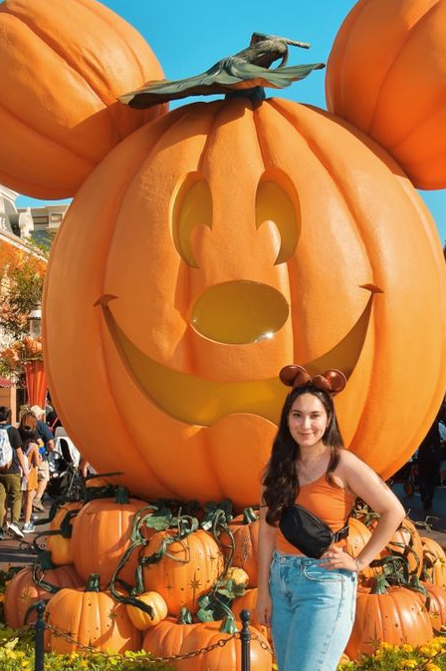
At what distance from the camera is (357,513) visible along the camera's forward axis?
17.5ft

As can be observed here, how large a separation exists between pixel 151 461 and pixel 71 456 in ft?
28.1

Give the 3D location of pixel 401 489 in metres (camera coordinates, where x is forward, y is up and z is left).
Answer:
(15.90, -2.74, -3.19)

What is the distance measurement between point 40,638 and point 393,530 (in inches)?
66.8

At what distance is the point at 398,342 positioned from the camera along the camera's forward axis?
478 centimetres

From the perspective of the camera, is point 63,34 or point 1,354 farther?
point 1,354

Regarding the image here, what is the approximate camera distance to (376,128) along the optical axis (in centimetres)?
525

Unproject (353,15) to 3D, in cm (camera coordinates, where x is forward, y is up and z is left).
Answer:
(527, 188, -77)

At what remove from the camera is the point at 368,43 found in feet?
16.5

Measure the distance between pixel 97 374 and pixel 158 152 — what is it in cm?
127

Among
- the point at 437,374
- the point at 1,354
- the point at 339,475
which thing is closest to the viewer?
the point at 339,475

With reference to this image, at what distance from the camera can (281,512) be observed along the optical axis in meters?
3.19

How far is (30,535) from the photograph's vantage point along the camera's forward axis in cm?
1070

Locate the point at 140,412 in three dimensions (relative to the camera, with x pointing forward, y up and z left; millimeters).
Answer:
(4824, -416, 446)

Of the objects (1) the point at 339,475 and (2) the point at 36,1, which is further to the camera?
(2) the point at 36,1

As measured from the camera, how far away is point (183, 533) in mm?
4654

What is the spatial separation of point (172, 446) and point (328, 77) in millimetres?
2486

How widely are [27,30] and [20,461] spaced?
20.8 feet

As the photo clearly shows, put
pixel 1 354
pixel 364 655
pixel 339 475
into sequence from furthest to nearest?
pixel 1 354, pixel 364 655, pixel 339 475

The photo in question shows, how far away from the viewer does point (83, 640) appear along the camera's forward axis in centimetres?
450

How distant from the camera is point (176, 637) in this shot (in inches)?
172

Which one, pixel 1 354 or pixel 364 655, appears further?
pixel 1 354

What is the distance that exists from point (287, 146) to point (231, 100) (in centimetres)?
59
